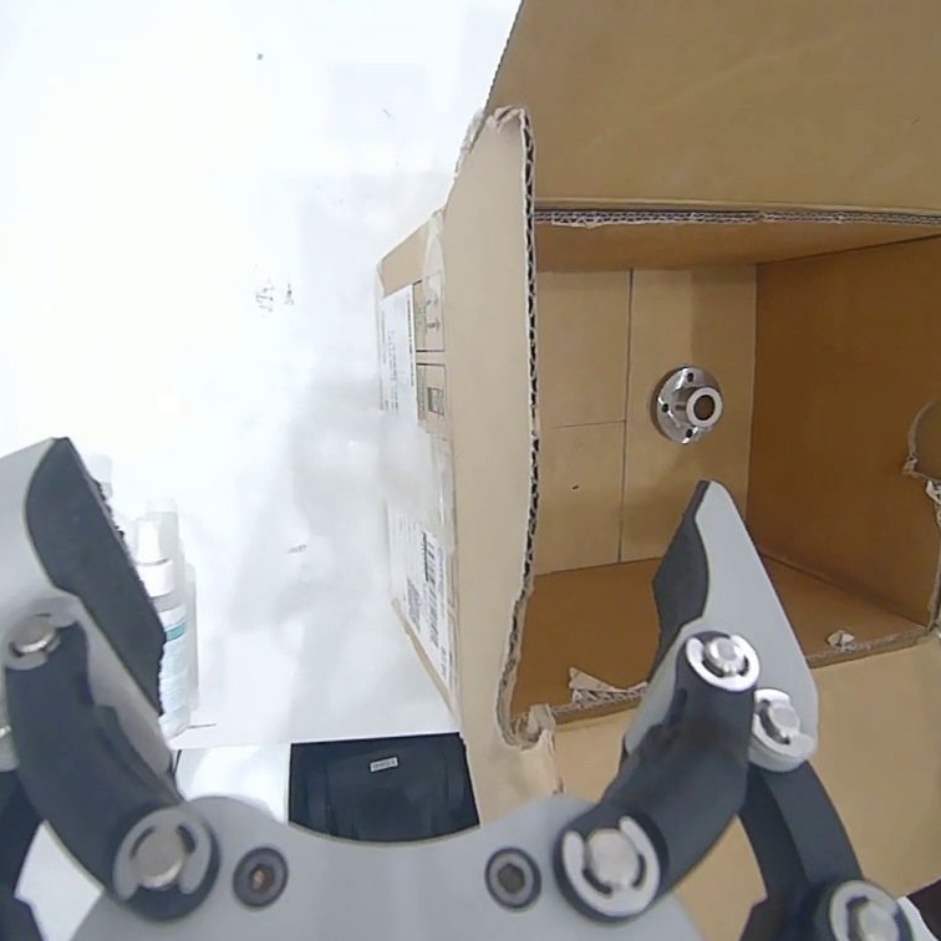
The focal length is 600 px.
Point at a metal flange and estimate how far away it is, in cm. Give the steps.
Position in the image: (687, 406)
Edge pixels: (658, 430), (713, 381)
Size in the image = √((713 - 658)² + (430 - 381)²) = 74 px
Real size ≈ 5.4 cm
Distance from the camera = focal length · real size / size in the image = 600 · 5.4 / 74 = 43.8 cm
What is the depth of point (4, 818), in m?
0.077
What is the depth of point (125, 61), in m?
0.334
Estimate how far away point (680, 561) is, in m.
0.112
